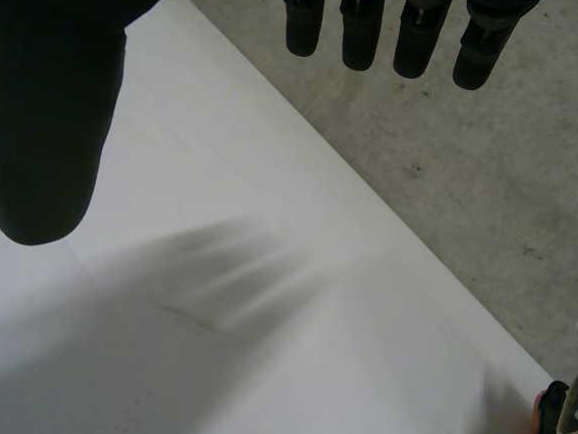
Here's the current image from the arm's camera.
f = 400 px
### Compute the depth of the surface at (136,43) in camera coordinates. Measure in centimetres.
43.4cm or so.

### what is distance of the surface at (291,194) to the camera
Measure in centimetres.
Depth: 41.7cm.

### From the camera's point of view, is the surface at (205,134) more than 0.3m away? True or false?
true

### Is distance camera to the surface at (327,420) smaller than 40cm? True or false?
true

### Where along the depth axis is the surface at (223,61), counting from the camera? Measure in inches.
Around 24.3in.

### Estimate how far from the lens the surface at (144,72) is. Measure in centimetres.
Approximately 39.5cm.

